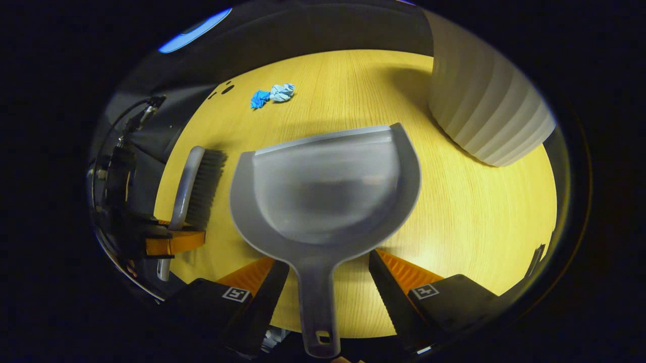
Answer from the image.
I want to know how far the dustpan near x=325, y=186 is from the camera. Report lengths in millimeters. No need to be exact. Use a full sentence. The distance from the camera to the dustpan near x=325, y=186 comes out to 178 mm.
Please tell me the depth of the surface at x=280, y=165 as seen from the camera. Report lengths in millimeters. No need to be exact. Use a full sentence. Seen from the camera, the surface at x=280, y=165 lies at a depth of 197 mm.
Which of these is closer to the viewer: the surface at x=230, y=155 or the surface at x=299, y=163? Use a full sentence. Out of the surface at x=230, y=155 and the surface at x=299, y=163, closest to the camera is the surface at x=299, y=163.
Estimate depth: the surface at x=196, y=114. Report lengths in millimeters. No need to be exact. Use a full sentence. The camera sees the surface at x=196, y=114 at a depth of 374 mm.
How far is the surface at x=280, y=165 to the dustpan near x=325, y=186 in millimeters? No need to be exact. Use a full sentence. Measured in 3D, the distance from the surface at x=280, y=165 to the dustpan near x=325, y=186 is 67 mm.
